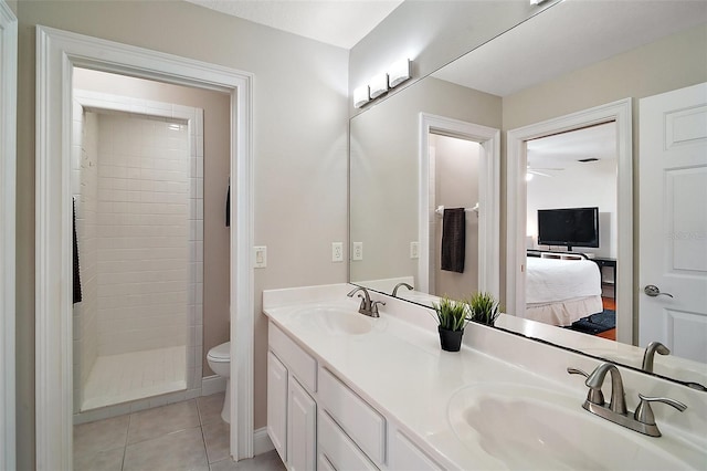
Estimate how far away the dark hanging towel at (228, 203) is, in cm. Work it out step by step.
Opposite edges: (228, 181), (227, 227)
Actual size ≈ 36.0 cm
Size in the image = √((228 - 227)² + (227 - 181)²) = 46 px
Focal length ≈ 340 px
Distance = focal length × actual size / size in the image = 340 × 36.0 / 46 = 266.1 cm
